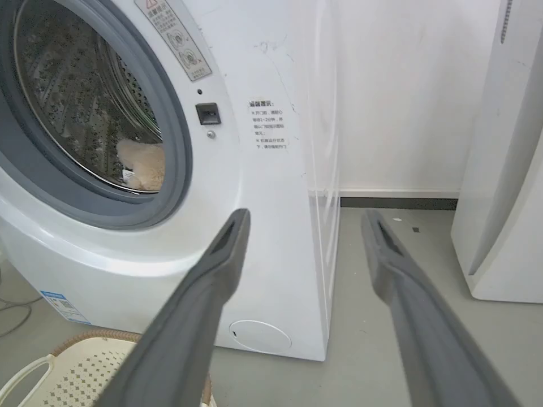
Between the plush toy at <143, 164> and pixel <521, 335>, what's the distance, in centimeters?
Roughly 80.5 cm.
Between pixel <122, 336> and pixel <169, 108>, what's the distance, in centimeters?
Roughly 39.3 cm.
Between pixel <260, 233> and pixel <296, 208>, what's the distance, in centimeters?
Roughly 6.5 cm.
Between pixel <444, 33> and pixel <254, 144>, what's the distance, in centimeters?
Roughly 58.3 cm.
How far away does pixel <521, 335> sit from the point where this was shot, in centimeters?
It's roughly 48.9 cm from the lens.
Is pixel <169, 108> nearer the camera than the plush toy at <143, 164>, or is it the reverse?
It looks like pixel <169, 108> is nearer.
